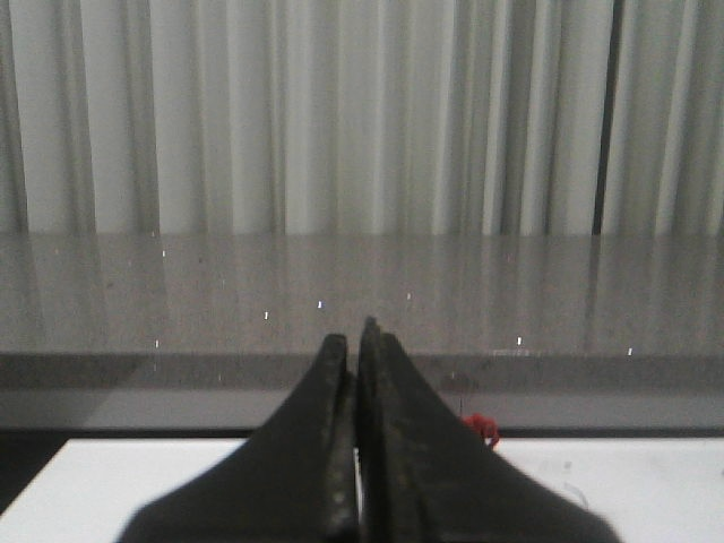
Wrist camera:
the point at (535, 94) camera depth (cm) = 113.9
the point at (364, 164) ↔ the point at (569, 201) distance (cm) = 44.6
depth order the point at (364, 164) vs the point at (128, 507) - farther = point at (364, 164)
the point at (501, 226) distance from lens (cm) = 122.1
